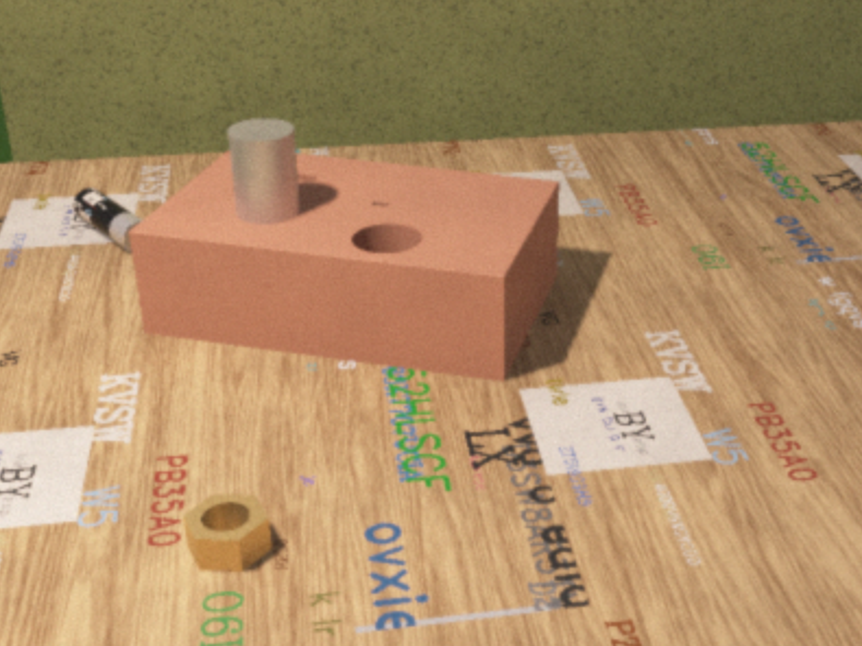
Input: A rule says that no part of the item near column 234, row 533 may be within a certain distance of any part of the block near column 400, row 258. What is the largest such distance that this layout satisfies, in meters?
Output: 0.149
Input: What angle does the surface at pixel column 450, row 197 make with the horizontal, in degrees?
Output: 0
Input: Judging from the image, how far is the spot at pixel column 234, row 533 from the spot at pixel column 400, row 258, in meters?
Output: 0.188
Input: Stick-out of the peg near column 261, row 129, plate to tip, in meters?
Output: 0.048
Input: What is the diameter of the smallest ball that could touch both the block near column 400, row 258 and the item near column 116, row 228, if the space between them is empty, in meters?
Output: 0.046
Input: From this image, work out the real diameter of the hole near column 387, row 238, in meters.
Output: 0.038
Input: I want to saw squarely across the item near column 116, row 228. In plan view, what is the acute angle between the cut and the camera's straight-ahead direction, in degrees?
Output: 52
